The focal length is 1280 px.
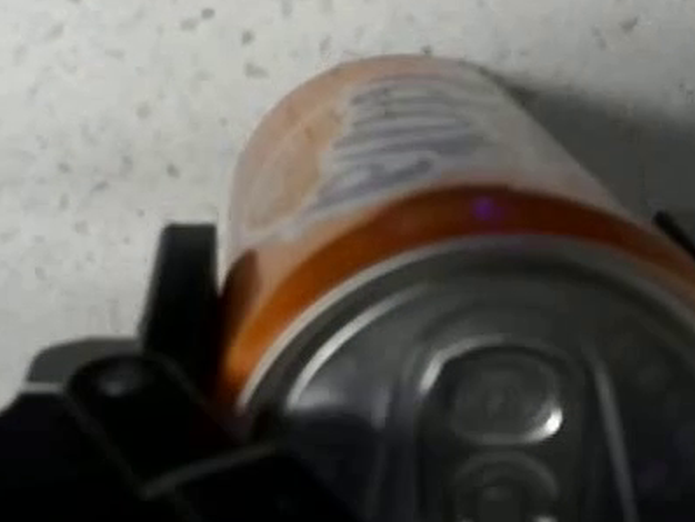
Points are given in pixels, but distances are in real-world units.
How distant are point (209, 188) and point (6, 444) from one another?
0.115 meters

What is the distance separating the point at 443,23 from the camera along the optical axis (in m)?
0.221

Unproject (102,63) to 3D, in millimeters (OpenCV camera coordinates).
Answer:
(-43, -35, 221)

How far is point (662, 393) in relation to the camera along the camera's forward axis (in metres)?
0.128

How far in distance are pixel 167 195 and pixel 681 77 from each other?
0.299 feet

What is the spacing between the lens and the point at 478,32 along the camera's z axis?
0.728ft

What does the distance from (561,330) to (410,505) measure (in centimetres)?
2.2

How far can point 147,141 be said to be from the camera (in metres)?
0.225

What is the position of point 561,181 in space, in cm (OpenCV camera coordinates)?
(2.3, -0.9, 14.2)

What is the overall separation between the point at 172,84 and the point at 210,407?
0.106 metres

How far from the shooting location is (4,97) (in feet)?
0.727

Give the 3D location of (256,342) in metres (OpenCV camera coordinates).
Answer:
(-0.009, 0.008, 0.127)

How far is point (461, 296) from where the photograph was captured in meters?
0.124

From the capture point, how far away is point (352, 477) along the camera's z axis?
12.7cm

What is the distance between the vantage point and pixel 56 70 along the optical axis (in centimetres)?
22.1

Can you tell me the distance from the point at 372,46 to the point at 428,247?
10.4 centimetres

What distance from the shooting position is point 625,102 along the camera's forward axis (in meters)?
0.227
